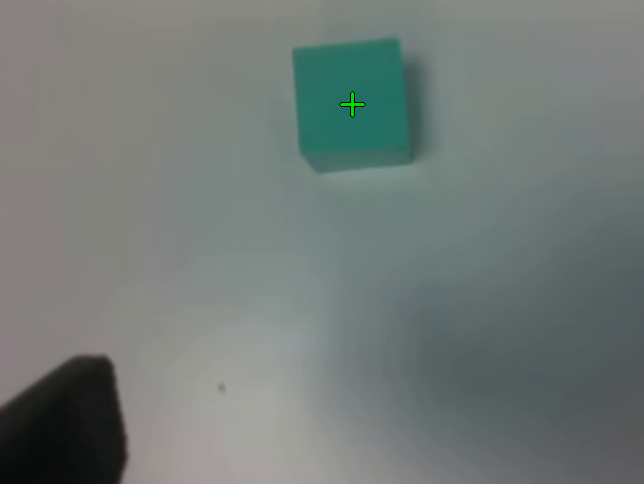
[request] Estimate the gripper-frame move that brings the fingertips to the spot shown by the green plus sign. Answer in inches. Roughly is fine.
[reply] 0 inches to the left, 0 inches up, 6 inches forward
